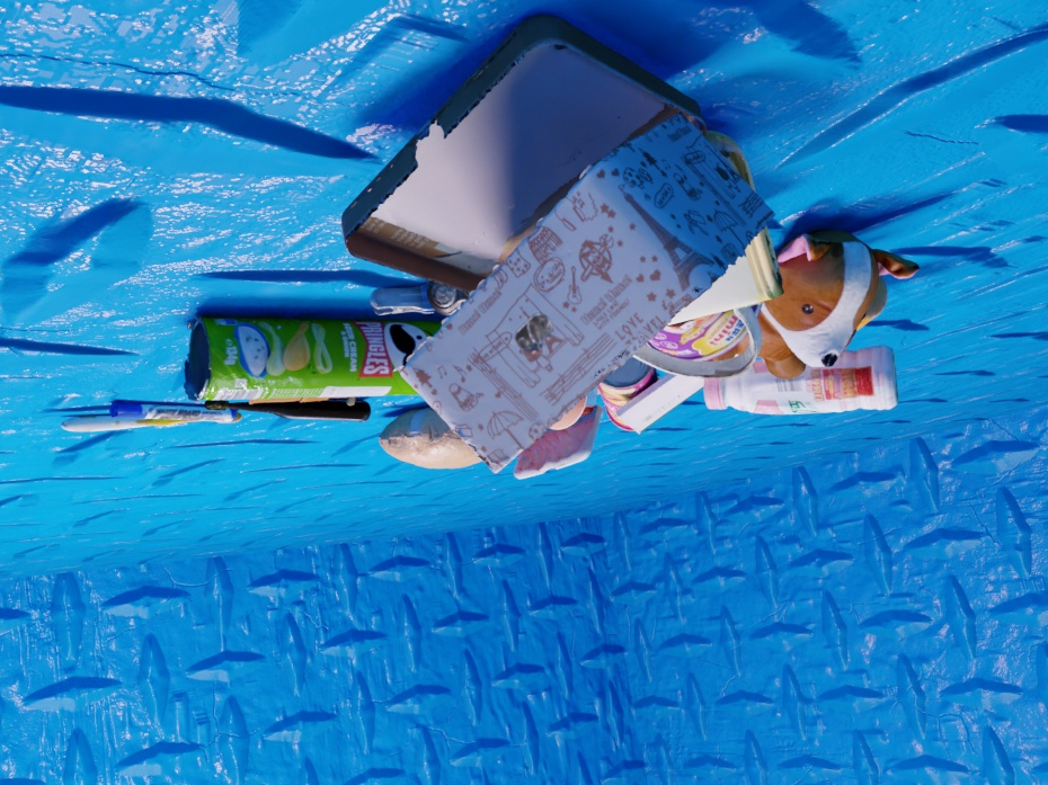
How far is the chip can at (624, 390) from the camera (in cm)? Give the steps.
Edges: (637, 358), (616, 425)
Real size across the line of sight ≈ 8.0 cm
Apparent size = √((637 - 616)² + (425 - 358)²) = 70 px
Focal length ≈ 1030 px
Distance = focal length × real size / apparent size = 1030 × 8.0 / 70 = 117.7 cm
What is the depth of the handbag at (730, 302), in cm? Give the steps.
Edges: (741, 147), (668, 373)
Real size across the line of sight ≈ 15.7 cm
Apparent size = √((741 - 668)² + (373 - 147)²) = 237 px
Distance = focal length × real size / apparent size = 1030 × 15.7 / 237 = 68.2 cm
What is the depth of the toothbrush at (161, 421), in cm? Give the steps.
Edges: (60, 426), (239, 413)
Real size across the line of sight ≈ 19.5 cm
Apparent size = √((239 - 60)² + (426 - 413)²) = 179 px
Distance = focal length × real size / apparent size = 1030 × 19.5 / 179 = 112.2 cm
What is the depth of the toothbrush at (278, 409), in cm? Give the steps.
Edges: (205, 407), (370, 407)
Real size across the line of sight ≈ 18.3 cm
Apparent size = 370 - 205 = 165 px
Distance = focal length × real size / apparent size = 1030 × 18.3 / 165 = 114.2 cm
